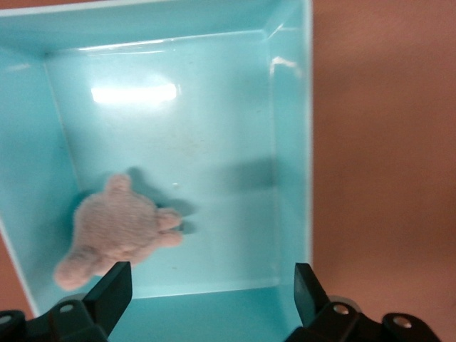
Lining my fingers up with the small grey plush toy at (113, 231) takes a sideways move of 9.6cm left.
In the end effector's frame, the blue container at (214, 157)'s up/down displacement from the approach line is 6.8cm up.
In the pointing direction, the distance still to close between the jaws and the small grey plush toy at (113, 231) is 8.7cm.
